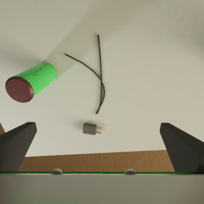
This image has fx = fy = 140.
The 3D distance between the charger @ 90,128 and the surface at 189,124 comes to 29.9 centimetres.
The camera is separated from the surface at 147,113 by 42.2 centimetres.
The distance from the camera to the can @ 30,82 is 26.9 centimetres.
